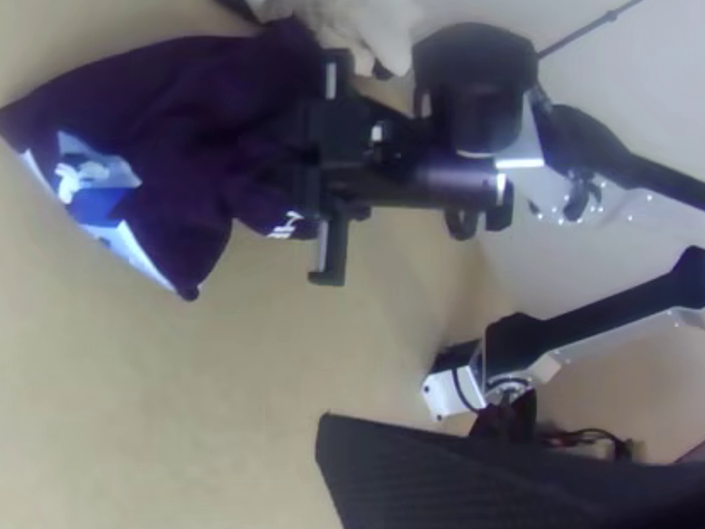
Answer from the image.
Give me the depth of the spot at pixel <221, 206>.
40.3 cm.
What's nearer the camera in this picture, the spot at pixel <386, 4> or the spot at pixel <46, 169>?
The spot at pixel <46, 169>.
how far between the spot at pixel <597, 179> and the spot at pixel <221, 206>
26.8 cm.
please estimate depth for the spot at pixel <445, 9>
135.0 cm.
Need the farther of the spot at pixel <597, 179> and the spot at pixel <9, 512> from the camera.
The spot at pixel <597, 179>.
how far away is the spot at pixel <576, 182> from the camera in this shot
37.9 cm.
